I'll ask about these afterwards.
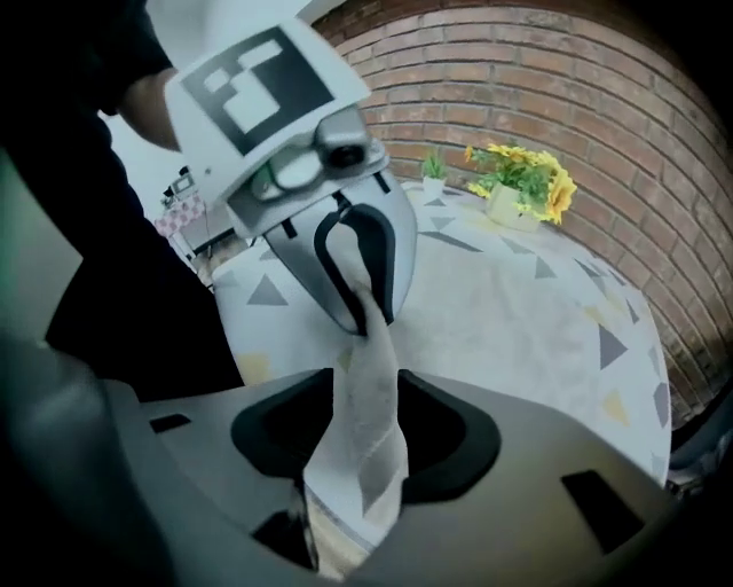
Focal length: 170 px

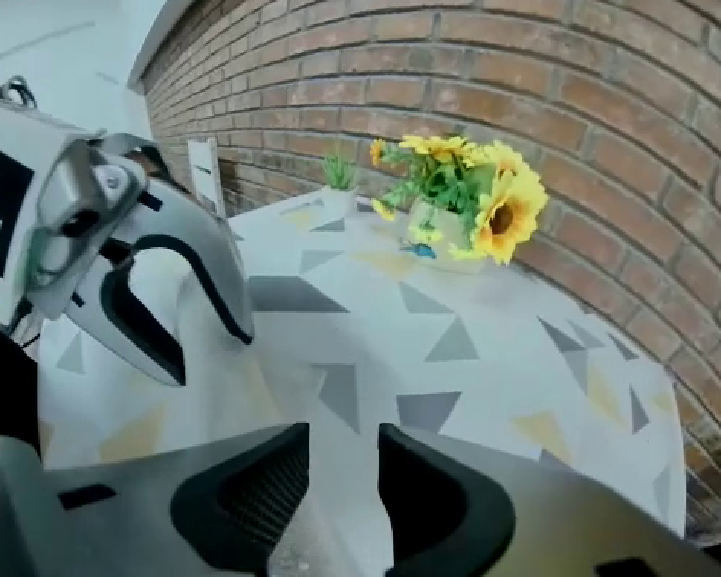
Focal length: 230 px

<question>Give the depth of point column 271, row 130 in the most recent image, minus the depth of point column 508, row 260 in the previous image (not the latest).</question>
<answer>335 millimeters.</answer>
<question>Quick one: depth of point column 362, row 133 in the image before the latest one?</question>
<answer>About 63 millimeters.</answer>
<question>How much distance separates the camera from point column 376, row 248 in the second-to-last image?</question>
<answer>About 129 millimeters.</answer>
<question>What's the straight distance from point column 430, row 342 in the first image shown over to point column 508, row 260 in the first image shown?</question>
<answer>About 204 millimeters.</answer>
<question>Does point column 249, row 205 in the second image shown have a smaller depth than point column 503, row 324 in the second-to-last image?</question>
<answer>Nope.</answer>
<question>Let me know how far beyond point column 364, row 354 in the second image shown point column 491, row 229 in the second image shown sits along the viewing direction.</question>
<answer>About 32 millimeters.</answer>
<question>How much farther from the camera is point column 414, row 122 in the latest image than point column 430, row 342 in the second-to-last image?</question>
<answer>204 millimeters.</answer>
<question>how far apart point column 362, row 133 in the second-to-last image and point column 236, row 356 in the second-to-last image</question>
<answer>About 206 millimeters.</answer>
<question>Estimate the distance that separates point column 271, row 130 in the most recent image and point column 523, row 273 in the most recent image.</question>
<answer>About 690 millimeters.</answer>
